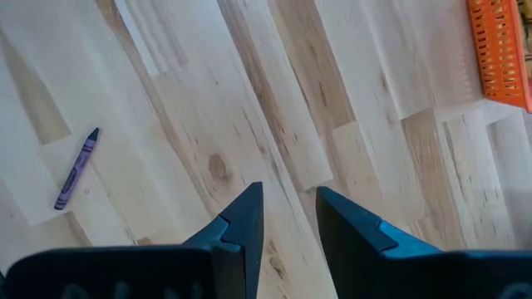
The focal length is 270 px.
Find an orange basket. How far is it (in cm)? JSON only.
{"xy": [494, 13], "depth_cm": 24.4}
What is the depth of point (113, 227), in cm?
28.0
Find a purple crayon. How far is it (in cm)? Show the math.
Position in the image: (89, 144)
Opposite edges: (57, 210), (98, 128)
Span in pixels = √((98 − 57)² + (210 − 128)²) = 92 px
Actual span ≈ 9.5 cm
Depth = focal length × actual span ÷ span in pixels = 270 × 9.5 ÷ 92 = 27.9 cm
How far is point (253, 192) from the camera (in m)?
0.097
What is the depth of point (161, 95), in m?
0.263
